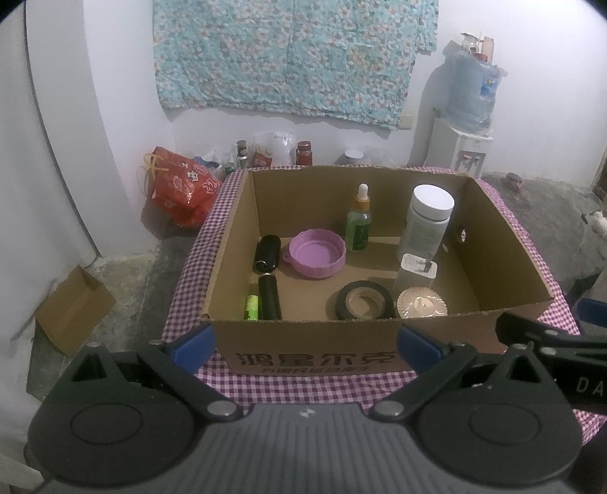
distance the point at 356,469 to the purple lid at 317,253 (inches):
15.2
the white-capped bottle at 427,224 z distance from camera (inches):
13.8
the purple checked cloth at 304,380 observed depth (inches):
11.4
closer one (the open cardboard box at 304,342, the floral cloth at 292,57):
open cardboard box
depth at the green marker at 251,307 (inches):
14.2
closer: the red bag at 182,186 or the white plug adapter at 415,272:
white plug adapter
